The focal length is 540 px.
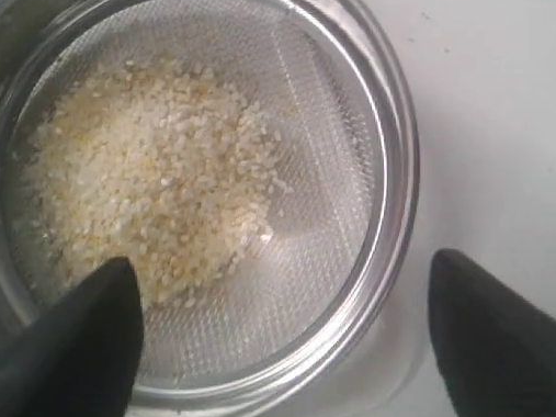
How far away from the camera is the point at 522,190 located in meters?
0.265

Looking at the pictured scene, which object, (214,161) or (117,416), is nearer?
(117,416)

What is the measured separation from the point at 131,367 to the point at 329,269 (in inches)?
5.89

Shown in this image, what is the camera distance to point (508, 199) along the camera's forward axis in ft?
0.870

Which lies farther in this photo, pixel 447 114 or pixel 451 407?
pixel 447 114

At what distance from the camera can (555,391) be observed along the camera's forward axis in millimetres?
76

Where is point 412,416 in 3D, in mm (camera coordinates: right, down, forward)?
(60, 93, 251)

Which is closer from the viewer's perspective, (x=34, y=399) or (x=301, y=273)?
(x=34, y=399)

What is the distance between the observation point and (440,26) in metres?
0.279

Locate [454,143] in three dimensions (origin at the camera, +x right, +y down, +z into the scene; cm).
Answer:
(8.8, -3.3, 27.0)

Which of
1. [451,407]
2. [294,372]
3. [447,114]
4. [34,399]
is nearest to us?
[34,399]

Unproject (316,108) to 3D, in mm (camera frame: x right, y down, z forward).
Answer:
(19, -49, 263)

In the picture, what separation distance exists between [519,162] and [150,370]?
0.201m

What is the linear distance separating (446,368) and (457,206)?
18.1 cm

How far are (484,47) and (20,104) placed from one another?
0.774ft

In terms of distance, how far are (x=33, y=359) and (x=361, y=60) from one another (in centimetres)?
21.1

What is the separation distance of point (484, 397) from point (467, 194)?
198mm

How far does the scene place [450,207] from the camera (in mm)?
266

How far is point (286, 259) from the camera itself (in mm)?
255

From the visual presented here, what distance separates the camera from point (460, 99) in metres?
0.273

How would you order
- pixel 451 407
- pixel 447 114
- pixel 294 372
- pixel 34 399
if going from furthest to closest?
1. pixel 447 114
2. pixel 294 372
3. pixel 451 407
4. pixel 34 399

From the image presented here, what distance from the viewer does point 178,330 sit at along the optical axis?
25.2 cm

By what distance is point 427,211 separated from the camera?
266mm
